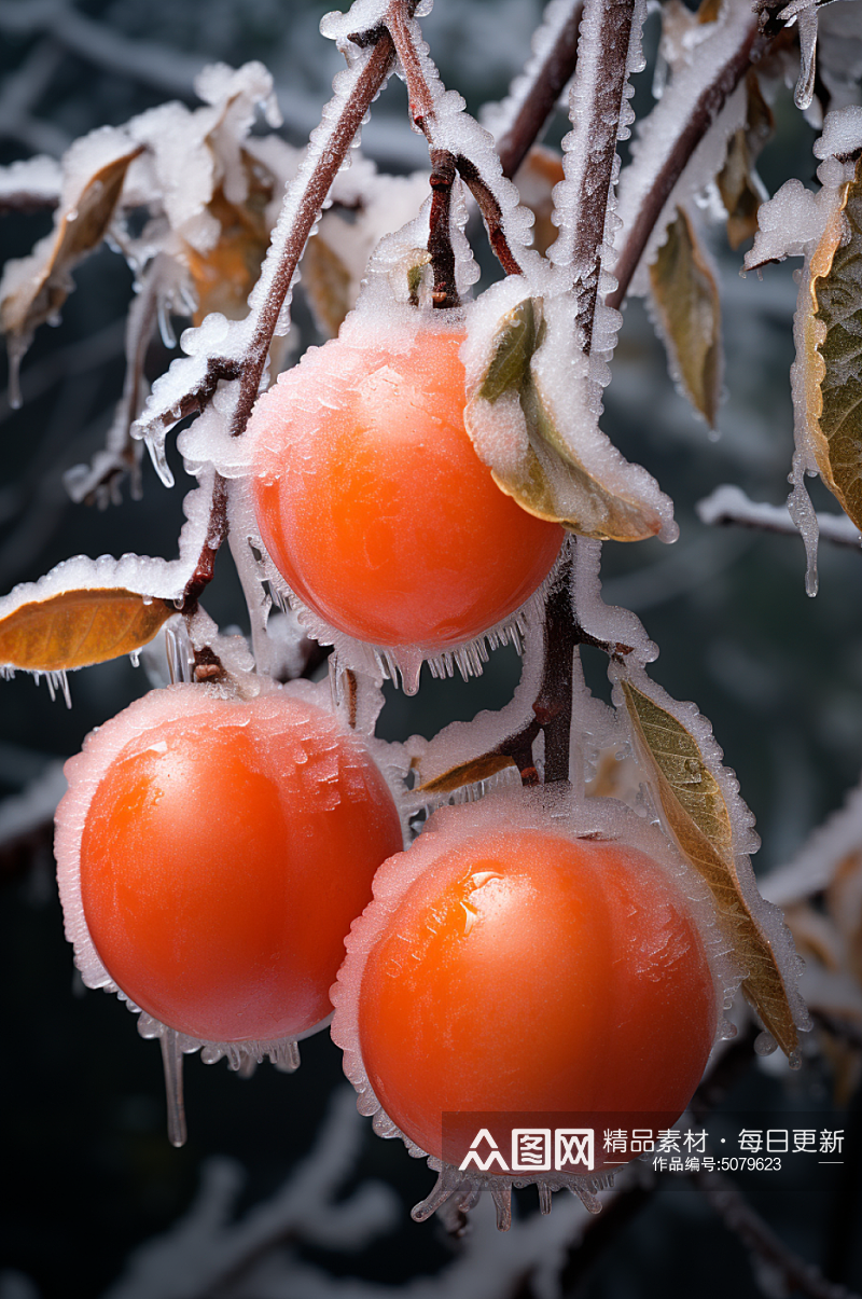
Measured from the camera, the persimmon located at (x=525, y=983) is 0.243 m away.
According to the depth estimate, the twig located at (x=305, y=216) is 0.252 m from the camera.
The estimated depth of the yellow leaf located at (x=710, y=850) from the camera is 0.247 m.
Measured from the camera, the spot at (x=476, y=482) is 0.235 m away.
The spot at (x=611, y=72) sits 0.264 m from the camera.
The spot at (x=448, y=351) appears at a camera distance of 0.243 m.
